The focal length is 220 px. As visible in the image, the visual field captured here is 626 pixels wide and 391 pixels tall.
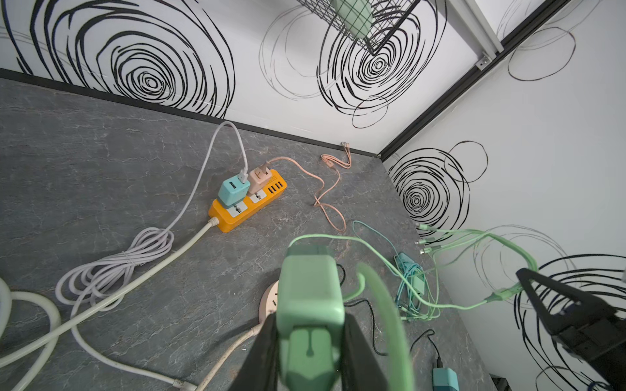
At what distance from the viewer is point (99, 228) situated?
0.287 m

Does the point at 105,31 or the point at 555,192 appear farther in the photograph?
the point at 555,192

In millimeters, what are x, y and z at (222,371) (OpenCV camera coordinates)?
(-114, 209, 282)

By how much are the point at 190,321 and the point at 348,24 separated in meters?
0.404

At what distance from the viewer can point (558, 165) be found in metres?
0.526

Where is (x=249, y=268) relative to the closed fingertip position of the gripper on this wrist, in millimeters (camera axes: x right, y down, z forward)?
(-102, 59, 273)

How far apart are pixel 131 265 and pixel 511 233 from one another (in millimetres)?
831

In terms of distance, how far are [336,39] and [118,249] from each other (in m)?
0.523

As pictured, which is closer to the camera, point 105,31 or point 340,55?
point 105,31

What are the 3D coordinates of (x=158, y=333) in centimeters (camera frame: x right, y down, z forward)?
(-18.7, 15.5, 26.8)

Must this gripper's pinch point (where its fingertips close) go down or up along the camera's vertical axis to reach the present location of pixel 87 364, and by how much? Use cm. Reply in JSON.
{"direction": "down", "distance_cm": 11.0}

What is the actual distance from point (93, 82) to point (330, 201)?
0.510 m

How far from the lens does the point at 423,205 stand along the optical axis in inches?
30.63

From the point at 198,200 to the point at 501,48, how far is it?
821 millimetres

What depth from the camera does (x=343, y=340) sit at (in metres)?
0.072

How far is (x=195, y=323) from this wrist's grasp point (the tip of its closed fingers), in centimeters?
27.2

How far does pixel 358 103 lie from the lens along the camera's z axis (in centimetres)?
63.5

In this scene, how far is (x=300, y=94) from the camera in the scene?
1.815 feet

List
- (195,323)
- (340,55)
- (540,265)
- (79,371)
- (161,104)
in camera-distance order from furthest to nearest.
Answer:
(540,265) > (340,55) > (161,104) > (195,323) > (79,371)

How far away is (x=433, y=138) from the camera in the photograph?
760 millimetres

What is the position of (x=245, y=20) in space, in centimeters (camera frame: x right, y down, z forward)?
(-11.7, -30.1, 39.4)

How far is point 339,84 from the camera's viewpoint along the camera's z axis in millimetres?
564

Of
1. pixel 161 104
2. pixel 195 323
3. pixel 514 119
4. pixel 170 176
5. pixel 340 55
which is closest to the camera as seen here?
pixel 195 323

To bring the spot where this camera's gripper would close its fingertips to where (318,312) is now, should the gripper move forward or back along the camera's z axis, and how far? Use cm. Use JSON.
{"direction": "back", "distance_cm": 2.0}

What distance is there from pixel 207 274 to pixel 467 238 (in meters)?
0.723

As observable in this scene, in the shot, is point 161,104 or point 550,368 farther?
point 550,368

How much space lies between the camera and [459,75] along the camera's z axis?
0.661 metres
